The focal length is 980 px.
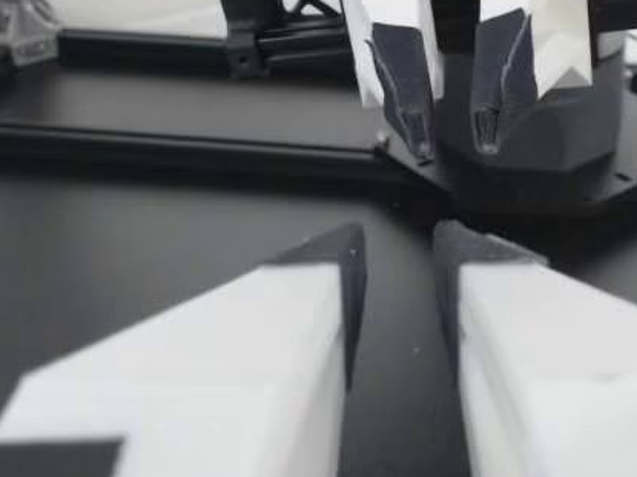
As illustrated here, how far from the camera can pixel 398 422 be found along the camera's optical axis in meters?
0.47

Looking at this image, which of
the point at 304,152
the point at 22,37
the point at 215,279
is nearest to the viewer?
the point at 215,279

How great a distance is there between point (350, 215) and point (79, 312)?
0.568ft

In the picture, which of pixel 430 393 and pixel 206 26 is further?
pixel 206 26

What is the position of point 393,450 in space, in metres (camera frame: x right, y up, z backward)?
(0.035, -0.099, -0.459)

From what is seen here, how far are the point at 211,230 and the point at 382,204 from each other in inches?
4.30

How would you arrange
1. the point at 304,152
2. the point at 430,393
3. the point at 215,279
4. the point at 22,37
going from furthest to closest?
the point at 22,37, the point at 304,152, the point at 215,279, the point at 430,393

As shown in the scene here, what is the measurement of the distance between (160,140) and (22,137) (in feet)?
0.32

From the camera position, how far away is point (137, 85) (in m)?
0.79

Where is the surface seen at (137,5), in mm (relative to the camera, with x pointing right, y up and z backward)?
(-166, 215, -913)

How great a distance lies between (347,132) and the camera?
707 millimetres

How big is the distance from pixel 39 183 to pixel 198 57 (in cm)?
20.2

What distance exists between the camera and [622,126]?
0.65m

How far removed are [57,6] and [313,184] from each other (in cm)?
38.8

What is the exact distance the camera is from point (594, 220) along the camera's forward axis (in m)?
0.60

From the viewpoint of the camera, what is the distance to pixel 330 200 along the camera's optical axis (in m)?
0.64

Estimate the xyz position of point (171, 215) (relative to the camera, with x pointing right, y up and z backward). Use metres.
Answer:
(-0.092, 0.015, -0.630)

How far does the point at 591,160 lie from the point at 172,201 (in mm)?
271

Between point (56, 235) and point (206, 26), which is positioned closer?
point (56, 235)

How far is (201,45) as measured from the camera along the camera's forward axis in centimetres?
81.2

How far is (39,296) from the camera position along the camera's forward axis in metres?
0.57

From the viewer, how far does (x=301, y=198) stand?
2.096 feet
